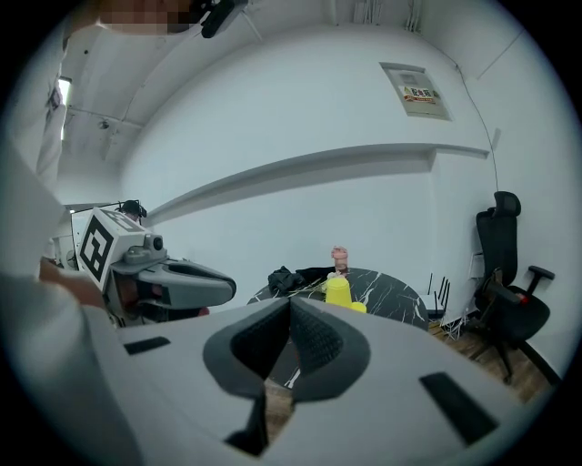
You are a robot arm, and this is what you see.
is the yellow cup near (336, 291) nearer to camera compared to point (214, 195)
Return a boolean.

True

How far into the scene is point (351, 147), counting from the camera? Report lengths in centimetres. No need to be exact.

Around 69cm.

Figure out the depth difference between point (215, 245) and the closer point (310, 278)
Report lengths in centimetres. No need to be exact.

Around 43cm.

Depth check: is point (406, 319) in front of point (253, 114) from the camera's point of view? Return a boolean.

True

